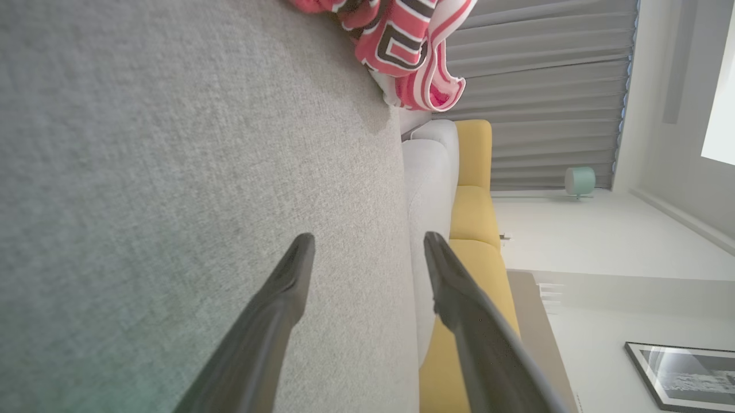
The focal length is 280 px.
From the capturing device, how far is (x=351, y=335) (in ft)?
0.653

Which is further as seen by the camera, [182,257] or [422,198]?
[422,198]

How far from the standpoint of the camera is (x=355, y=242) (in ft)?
0.670

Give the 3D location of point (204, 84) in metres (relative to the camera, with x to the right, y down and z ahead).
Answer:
(-0.056, -0.046, 0.095)

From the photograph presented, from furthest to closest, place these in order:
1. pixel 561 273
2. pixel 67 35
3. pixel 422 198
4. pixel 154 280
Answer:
pixel 561 273 → pixel 422 198 → pixel 154 280 → pixel 67 35

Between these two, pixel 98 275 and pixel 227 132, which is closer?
pixel 98 275

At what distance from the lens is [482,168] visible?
2.674m

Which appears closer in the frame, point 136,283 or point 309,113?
point 136,283

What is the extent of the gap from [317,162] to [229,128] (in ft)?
0.189

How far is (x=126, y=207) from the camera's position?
7.6cm

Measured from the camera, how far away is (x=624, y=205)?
273.2 centimetres

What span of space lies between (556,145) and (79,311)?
3.937 m

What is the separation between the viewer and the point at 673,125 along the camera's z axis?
99.47 inches

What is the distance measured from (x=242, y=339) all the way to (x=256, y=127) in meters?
0.085

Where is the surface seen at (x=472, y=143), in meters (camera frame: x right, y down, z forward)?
(0.985, -0.717, 2.635)

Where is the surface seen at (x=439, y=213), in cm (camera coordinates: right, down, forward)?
(24.4, -1.9, 95.2)

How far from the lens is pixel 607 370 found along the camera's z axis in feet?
4.662

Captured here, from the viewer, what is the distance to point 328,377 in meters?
0.171

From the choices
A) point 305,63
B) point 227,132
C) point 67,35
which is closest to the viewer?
point 67,35

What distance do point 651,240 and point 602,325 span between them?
937mm

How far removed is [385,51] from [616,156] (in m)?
3.981

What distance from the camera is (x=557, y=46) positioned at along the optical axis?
2825mm

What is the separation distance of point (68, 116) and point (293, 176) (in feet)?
0.271
